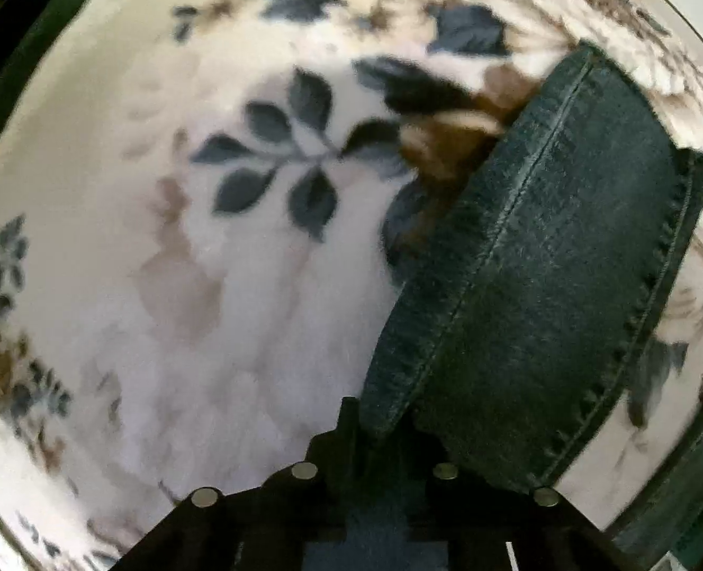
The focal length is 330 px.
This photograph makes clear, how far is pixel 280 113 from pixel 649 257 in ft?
0.59

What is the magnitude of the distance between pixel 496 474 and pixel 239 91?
0.675 feet

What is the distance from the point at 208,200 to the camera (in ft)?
0.39

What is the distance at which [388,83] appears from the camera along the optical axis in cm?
11.9

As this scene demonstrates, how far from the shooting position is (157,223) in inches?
4.67

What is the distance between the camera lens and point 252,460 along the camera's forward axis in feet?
0.40

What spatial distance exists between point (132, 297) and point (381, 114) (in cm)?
13.1

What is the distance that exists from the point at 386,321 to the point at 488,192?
6.2 centimetres

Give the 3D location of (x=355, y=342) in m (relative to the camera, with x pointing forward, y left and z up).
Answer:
(0.123, -0.002, -0.022)

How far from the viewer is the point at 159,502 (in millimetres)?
119

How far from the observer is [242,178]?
0.392 ft

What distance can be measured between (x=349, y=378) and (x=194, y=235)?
0.09 metres

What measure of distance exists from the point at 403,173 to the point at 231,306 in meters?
0.09

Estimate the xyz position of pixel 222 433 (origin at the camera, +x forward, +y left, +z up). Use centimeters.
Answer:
(12.1, 5.7, -6.2)

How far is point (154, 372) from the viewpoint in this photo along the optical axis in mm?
120

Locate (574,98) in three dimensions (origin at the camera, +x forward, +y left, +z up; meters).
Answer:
(0.102, -0.098, 0.090)

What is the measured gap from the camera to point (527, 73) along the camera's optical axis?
0.12m

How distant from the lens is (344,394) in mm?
122
